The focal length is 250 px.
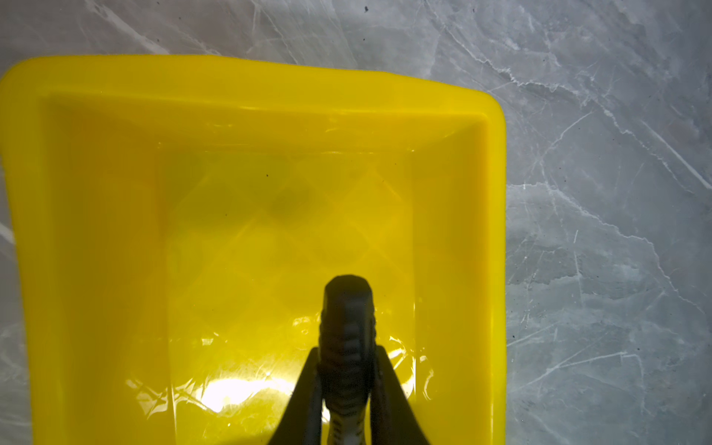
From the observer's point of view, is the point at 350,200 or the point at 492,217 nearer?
the point at 492,217

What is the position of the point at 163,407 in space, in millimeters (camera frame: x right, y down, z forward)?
(-104, 98, 138)

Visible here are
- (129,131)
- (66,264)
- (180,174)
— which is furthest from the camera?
(180,174)

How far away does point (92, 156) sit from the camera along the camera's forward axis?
93mm

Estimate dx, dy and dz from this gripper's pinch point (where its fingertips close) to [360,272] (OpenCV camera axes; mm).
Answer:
(8, -16, 79)

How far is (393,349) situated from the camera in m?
0.181

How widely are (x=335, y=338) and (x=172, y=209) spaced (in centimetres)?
12.9

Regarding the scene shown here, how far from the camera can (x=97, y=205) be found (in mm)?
95

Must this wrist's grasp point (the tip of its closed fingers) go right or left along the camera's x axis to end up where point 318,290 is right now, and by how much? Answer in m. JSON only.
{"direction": "left", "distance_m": 0.021}

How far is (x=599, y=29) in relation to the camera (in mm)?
226

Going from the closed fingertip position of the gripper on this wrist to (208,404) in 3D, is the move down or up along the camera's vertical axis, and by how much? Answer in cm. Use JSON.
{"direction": "down", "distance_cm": 5.6}

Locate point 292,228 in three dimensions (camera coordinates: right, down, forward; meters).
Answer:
(-0.038, 0.006, 0.162)

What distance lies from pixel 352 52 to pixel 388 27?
0.108 ft

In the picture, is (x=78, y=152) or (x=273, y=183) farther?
(x=273, y=183)

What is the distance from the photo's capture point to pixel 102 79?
0.079m

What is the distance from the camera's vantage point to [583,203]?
0.227 meters

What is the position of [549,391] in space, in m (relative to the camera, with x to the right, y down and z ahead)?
(0.179, 0.145, 0.224)

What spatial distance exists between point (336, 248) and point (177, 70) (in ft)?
0.388

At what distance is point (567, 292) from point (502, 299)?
0.553 ft

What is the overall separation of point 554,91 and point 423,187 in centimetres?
16.3

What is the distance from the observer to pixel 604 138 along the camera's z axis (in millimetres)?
231

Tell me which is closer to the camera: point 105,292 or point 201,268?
point 105,292

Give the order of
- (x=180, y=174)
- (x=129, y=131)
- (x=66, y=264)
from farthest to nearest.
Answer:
(x=180, y=174) → (x=129, y=131) → (x=66, y=264)

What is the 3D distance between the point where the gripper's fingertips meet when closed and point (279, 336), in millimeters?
85

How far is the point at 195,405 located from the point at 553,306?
286 mm

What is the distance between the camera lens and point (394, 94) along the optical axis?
10.0 centimetres

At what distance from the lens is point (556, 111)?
0.712 feet
